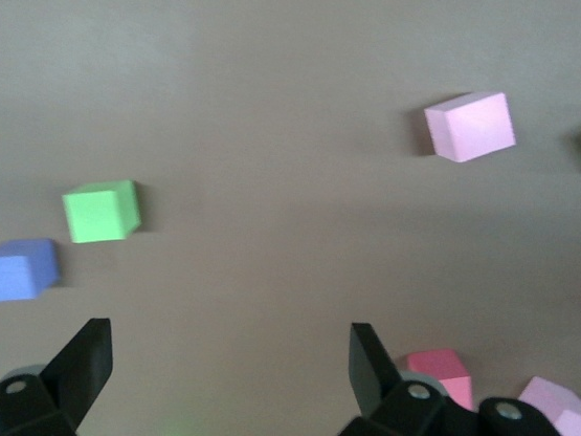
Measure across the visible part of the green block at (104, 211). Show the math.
Physical span ~ 8.8 cm
Endpoints: (66, 216), (138, 207)
Span in the image = sqrt((138 - 66)**2 + (216 - 207)**2) = 73 px
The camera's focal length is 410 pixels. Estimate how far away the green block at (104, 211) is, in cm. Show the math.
Distance from the camera = focal length * physical span / span in the image = 410 * 8.8 / 73 = 49.4 cm
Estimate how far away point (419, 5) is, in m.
0.464
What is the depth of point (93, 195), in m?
0.472
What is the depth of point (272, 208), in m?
0.528
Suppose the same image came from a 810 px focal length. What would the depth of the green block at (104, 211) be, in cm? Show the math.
Distance from the camera = focal length * physical span / span in the image = 810 * 8.8 / 73 = 97.6 cm
